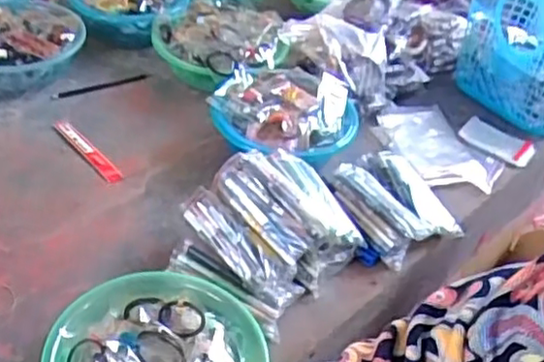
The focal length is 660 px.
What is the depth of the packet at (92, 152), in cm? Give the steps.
Edges: (57, 121), (119, 181)
Actual size ≈ 13.6 cm
Size in the image = √((119 − 57)² + (181 − 121)²) = 86 px
Distance from the camera = focal length × actual size / size in the image = 660 × 13.6 / 86 = 104.4 cm
